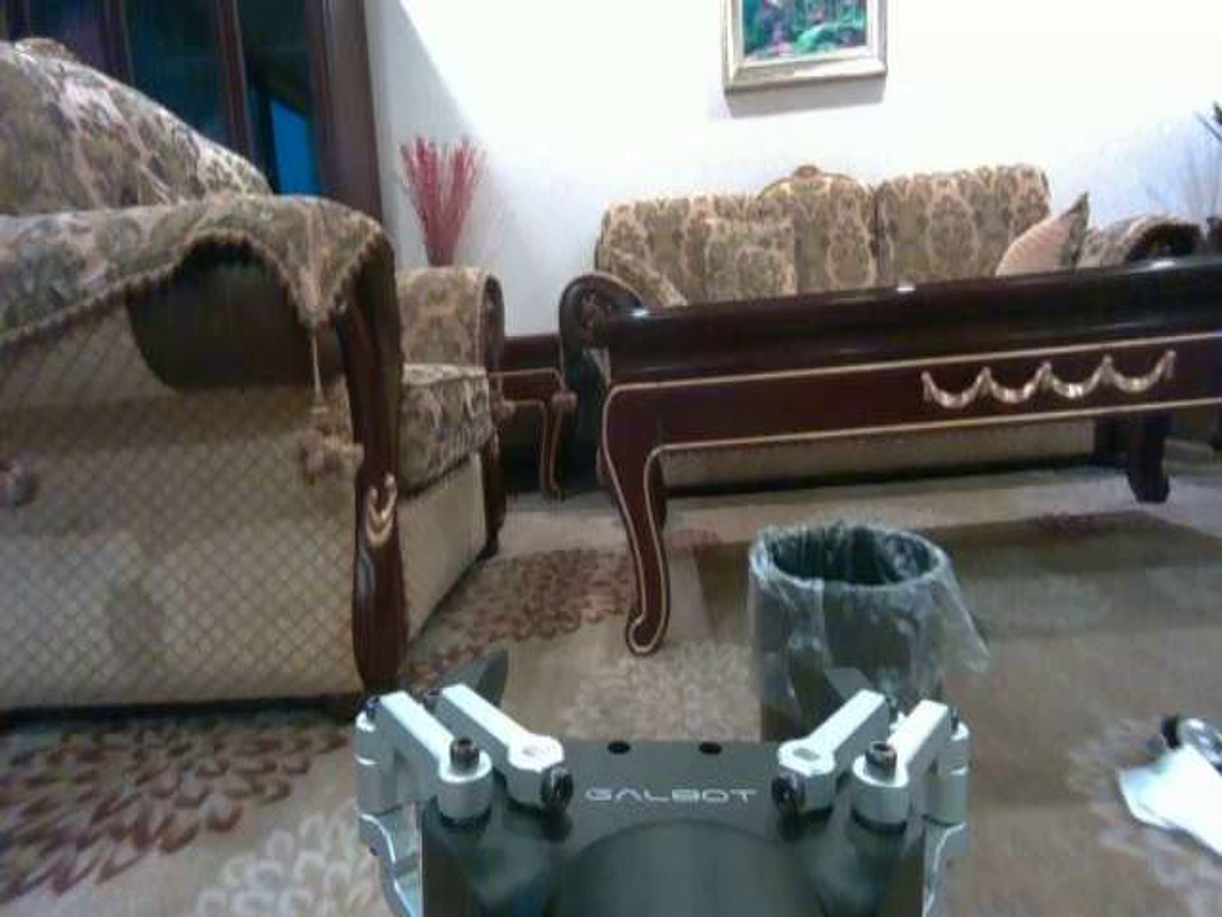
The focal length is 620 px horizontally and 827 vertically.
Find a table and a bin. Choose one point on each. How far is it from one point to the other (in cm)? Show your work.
Table: at (898, 373), depth ≈ 114.1 cm
Bin: at (850, 623), depth ≈ 64.1 cm
Offset in the image plane ≈ 37.3 cm
Depth offset = 114.1 - 64.1 = 50.0 cm
Distance = √(offset in the image plane² + depth offset²) = √(37.3² + 50.0²) = 62.4 cm
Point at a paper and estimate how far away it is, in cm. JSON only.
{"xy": [1180, 788], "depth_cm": 72.4}
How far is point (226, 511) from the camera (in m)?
1.036
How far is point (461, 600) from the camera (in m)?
1.563
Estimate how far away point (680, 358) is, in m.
1.160
